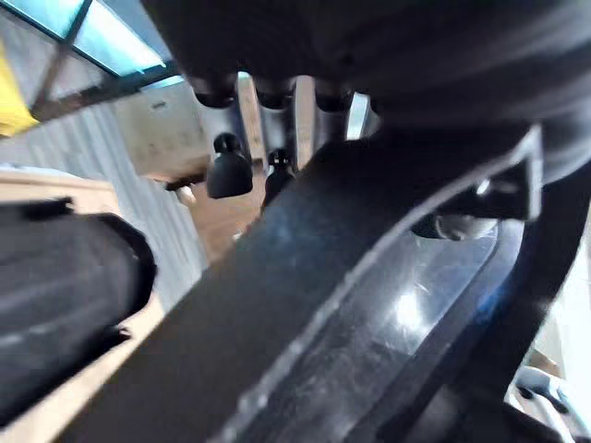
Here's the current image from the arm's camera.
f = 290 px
The distance from the camera to point <222, 25> comes out to 3 inches.
Measured from the camera, point <520, 195> is 3 inches away.
Point <222, 25> and point <310, 306> are 3 inches apart.
